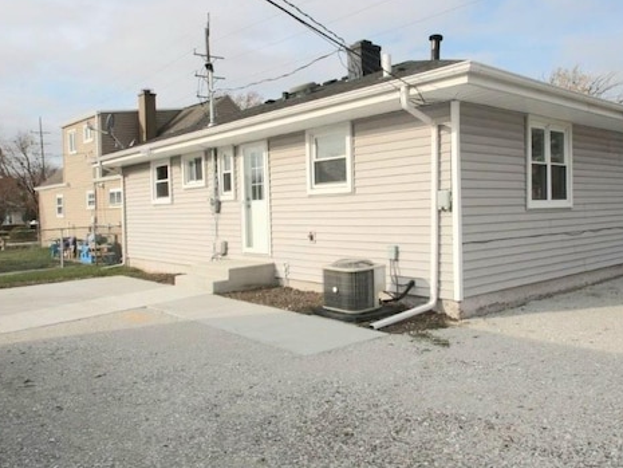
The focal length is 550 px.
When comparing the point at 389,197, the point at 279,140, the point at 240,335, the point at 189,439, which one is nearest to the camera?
the point at 189,439

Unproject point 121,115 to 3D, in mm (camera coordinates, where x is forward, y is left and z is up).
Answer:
(24407, 8320, 5171)

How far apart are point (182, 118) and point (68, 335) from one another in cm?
1998

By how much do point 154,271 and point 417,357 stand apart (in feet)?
31.8

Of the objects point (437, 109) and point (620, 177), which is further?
point (620, 177)

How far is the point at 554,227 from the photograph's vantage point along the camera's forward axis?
879cm

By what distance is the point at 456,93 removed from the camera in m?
6.74

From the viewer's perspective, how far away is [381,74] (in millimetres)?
9448

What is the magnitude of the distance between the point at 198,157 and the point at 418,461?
9.85 meters

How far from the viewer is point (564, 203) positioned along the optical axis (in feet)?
29.4

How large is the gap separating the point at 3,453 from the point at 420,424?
2.75m

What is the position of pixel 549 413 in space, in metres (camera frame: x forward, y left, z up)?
(3.97, -1.72, -1.30)

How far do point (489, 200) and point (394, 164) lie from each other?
141 cm

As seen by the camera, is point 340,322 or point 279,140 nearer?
point 340,322

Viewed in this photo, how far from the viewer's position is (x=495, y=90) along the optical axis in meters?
6.65

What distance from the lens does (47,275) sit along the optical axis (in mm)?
13596

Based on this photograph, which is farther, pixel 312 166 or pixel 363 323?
pixel 312 166

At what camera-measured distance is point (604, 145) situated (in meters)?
10.0

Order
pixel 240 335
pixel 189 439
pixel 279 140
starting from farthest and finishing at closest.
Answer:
pixel 279 140
pixel 240 335
pixel 189 439

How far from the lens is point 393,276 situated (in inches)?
312

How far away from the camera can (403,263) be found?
25.5 ft

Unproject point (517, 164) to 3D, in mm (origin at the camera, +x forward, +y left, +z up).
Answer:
(8070, -3047, 1030)

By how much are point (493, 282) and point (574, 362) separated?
8.17 ft
